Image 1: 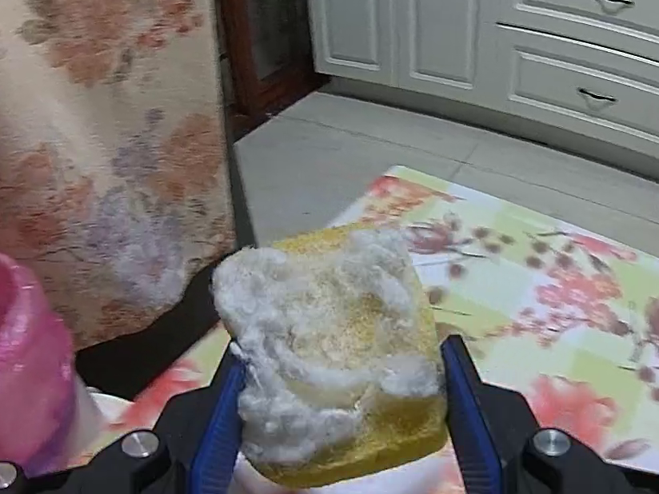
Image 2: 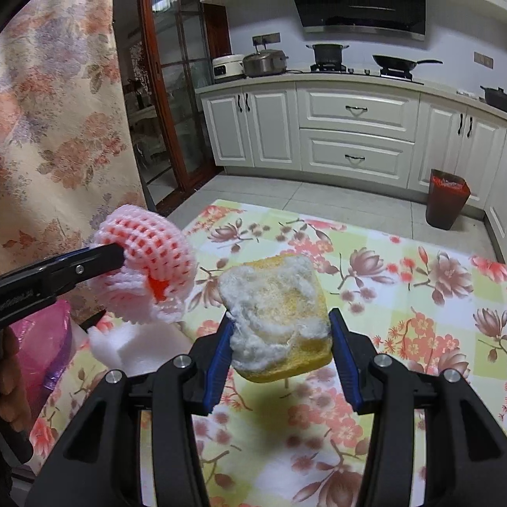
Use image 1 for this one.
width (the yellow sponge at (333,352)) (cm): 4.5
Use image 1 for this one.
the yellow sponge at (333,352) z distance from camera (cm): 11.1
